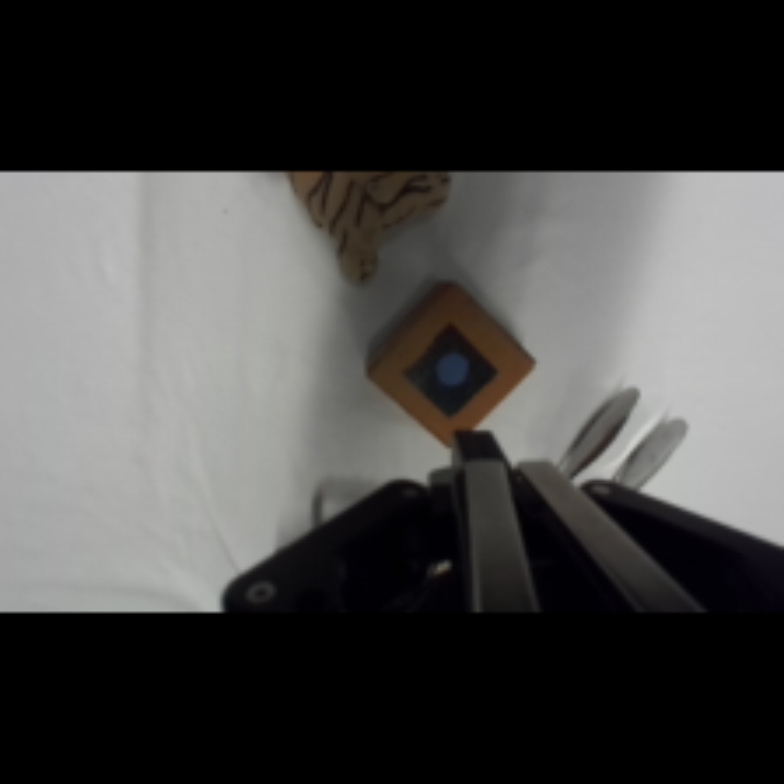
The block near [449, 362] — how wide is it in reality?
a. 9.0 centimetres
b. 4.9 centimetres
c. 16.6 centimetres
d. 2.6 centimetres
a.
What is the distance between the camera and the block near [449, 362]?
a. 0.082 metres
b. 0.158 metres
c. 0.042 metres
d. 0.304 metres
d.
